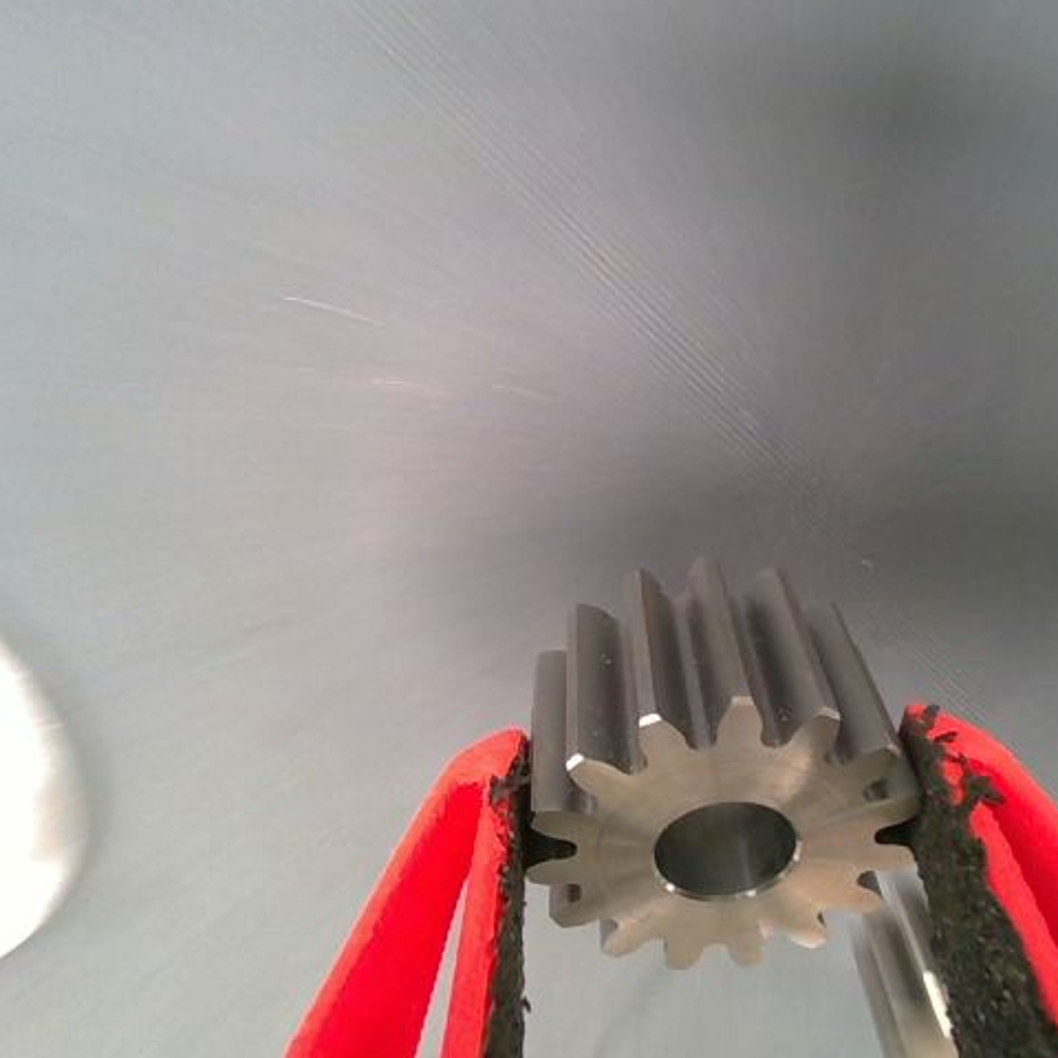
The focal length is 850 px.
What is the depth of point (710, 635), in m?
0.087
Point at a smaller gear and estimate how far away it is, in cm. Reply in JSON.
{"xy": [717, 823], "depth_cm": 9.2}
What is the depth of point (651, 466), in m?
0.147
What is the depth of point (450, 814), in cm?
7.7
